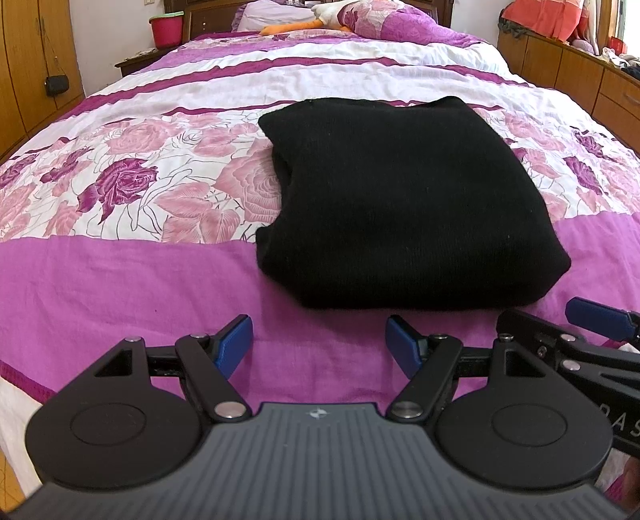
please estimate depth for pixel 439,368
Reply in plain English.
The camera sees pixel 439,368 at a depth of 7.6cm.
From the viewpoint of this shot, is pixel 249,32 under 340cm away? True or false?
true
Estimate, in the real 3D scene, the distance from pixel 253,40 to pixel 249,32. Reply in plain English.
The real-world distance between pixel 253,40 and pixel 249,32 is approximately 32.1cm.
